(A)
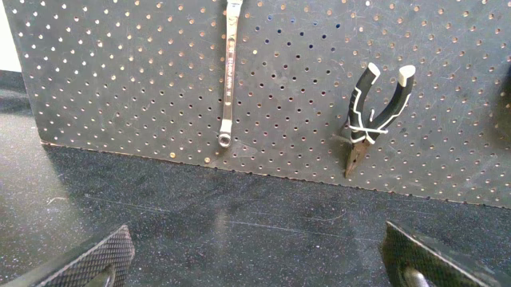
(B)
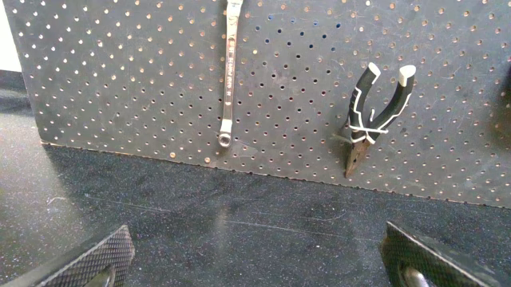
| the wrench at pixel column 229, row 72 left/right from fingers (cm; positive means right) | -4.1 |
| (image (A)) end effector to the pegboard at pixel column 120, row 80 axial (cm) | 26.0 |
